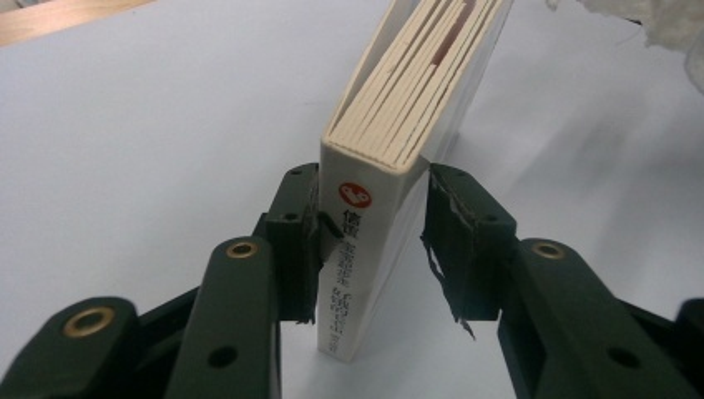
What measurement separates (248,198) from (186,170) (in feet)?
0.144

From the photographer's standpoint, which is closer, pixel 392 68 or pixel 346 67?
pixel 392 68

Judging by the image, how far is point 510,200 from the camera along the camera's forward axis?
0.741 feet

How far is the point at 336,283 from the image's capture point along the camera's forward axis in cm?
10.5

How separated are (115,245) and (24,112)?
131mm

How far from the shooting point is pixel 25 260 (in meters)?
0.174

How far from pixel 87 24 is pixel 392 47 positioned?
1.087 feet

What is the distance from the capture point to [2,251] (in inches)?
6.92

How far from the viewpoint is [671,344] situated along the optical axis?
0.207 feet

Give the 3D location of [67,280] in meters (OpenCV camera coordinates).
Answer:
(-0.136, 0.038, 0.170)

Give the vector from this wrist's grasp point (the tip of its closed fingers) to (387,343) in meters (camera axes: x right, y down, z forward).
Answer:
(0.007, 0.065, 0.056)

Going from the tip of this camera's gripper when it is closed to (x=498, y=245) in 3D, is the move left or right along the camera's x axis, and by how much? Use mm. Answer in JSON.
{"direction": "right", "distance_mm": 21}

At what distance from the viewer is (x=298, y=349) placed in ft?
0.530

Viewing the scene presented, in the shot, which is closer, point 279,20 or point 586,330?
point 586,330

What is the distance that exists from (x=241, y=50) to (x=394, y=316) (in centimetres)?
24.4

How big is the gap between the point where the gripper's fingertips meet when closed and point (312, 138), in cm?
14.2

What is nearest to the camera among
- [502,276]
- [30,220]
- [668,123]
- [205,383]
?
[205,383]

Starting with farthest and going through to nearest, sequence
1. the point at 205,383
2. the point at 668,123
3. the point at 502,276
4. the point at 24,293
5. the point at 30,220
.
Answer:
the point at 668,123 > the point at 30,220 > the point at 24,293 > the point at 502,276 > the point at 205,383

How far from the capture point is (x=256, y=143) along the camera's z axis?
235 millimetres

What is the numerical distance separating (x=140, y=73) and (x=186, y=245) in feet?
0.520

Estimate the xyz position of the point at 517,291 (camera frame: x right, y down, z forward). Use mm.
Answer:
(32, 18, 70)

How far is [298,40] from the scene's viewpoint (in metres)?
0.313

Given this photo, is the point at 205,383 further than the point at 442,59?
No

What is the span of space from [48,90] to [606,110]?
422 millimetres

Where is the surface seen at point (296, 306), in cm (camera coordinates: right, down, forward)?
(-1.3, 2.4, 8.2)

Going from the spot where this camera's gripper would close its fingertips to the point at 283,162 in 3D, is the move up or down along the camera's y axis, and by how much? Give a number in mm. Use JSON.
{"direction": "up", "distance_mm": 26}

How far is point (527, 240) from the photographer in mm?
75
